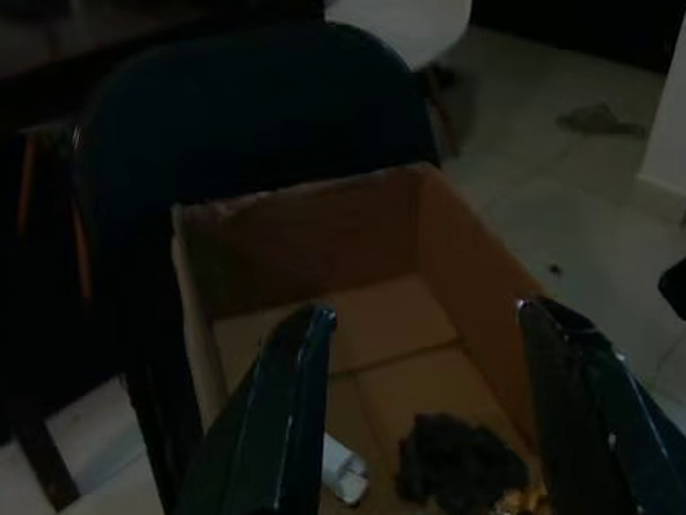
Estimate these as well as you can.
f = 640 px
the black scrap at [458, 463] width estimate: 10.2cm
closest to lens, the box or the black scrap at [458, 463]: The black scrap
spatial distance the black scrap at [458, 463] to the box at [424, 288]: 28.3cm
